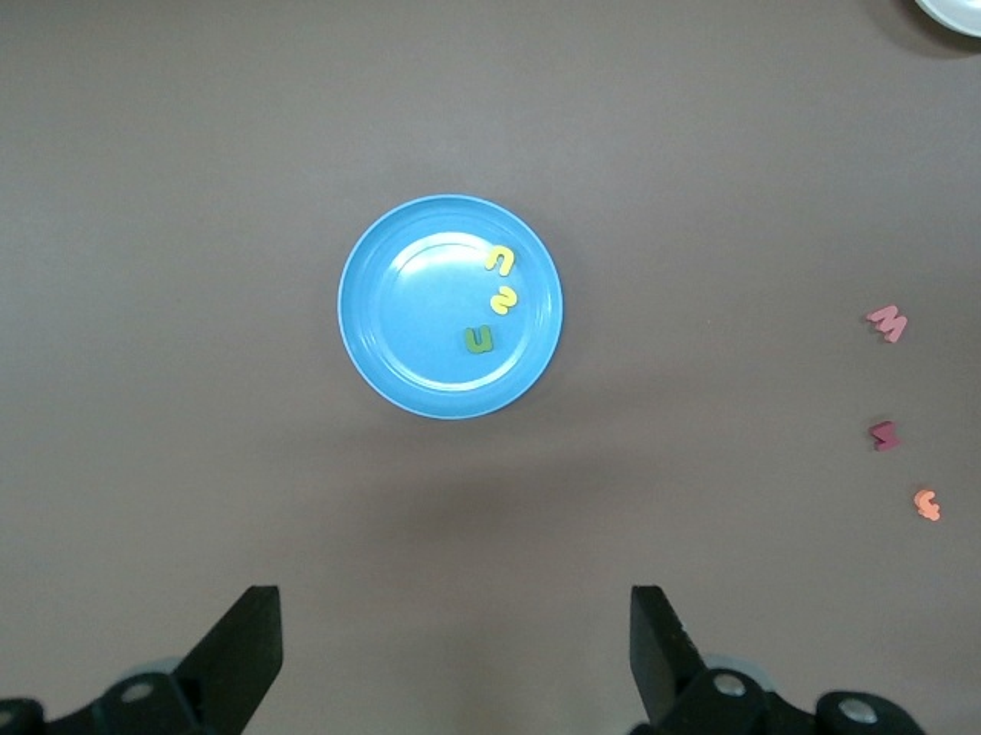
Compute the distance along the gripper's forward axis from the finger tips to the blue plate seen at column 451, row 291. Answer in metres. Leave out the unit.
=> 0.385
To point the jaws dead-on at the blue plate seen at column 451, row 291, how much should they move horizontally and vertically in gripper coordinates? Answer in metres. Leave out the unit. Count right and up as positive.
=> (-0.030, 0.104)
